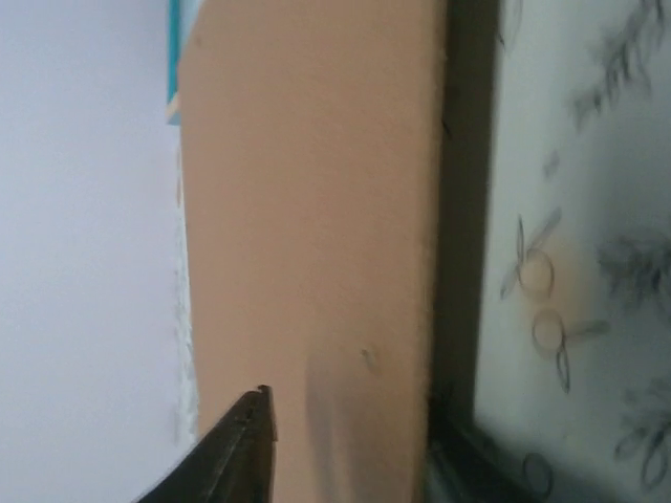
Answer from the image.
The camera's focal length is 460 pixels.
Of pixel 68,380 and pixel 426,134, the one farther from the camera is pixel 68,380.
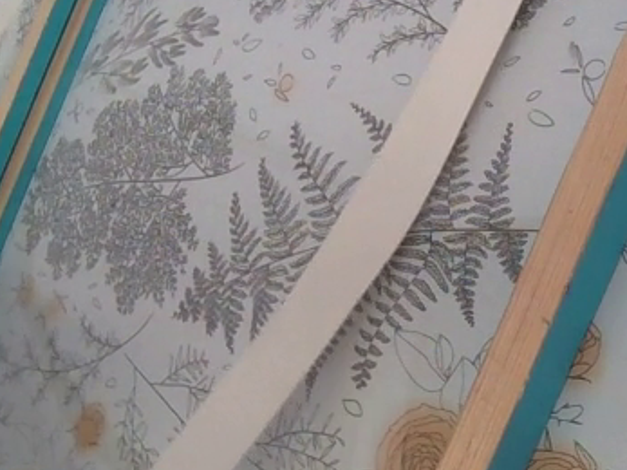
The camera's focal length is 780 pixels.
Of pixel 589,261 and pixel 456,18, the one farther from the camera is pixel 456,18.
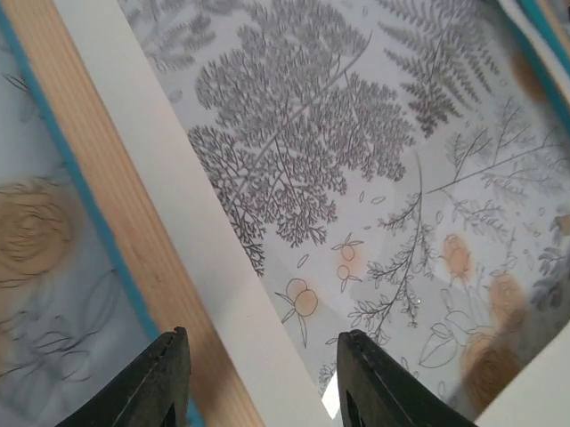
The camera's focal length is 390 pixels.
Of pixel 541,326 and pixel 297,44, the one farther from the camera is pixel 541,326.
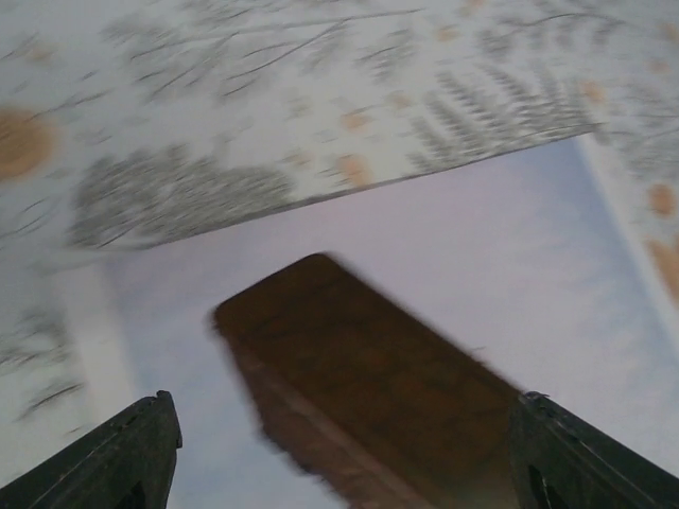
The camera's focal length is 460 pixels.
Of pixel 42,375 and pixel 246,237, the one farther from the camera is pixel 246,237.
